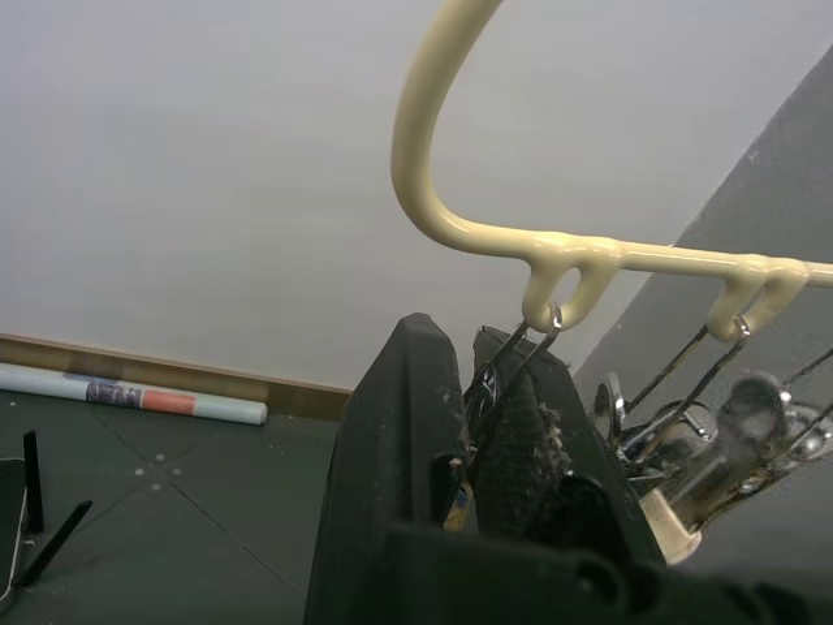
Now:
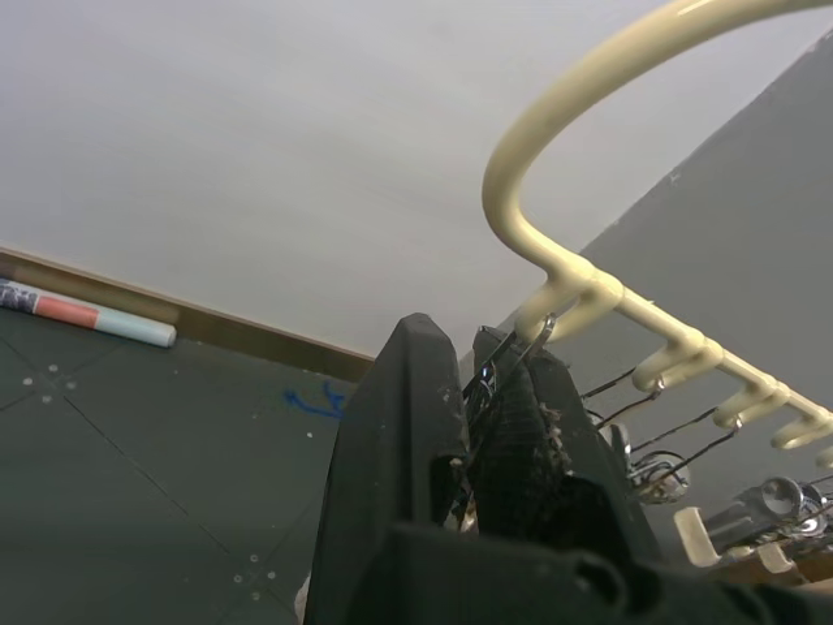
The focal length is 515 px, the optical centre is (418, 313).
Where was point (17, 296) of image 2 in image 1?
[126, 393]
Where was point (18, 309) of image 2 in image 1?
[128, 405]
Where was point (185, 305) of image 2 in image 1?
[272, 380]
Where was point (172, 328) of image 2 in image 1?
[263, 405]
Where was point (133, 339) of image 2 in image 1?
[229, 420]
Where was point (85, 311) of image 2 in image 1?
[183, 400]
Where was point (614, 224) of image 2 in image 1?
[696, 221]
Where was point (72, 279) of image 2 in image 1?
[168, 371]
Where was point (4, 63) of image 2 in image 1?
[90, 189]
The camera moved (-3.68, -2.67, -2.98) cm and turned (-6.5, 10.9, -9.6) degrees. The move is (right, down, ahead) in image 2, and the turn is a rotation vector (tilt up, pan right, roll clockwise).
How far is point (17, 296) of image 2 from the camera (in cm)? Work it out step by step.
In image 1: (126, 393)
Lens distortion: small
With the camera's turn undone = (126, 393) rotated by (6.5, -10.9, 9.6) degrees = (-24, 276)
Parallax in x = -24 - 17 = -41 px
Pixels from centre = -24 - 418 = -442 px
Depth = (focal length * move right - pixels from centre * move ahead) / parallax = (515 * (-3.68) - (-442) * (-2.98)) / (-41) = (-1895.2 - 1317.16) / (-41) = -3212.36 / (-41) = 78.4 cm
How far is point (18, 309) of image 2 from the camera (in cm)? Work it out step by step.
In image 1: (128, 405)
Lens distortion: small
With the camera's turn undone = (128, 405) rotated by (6.5, -10.9, 9.6) degrees = (-23, 290)
Parallax in x = -23 - 18 = -41 px
Pixels from centre = -23 - 418 = -441 px
Depth = (focal length * move right - pixels from centre * move ahead) / parallax = (515 * (-3.68) - (-441) * (-2.98)) / (-41) = (-1895.2 - 1314.18) / (-41) = -3209.38 / (-41) = 78.3 cm
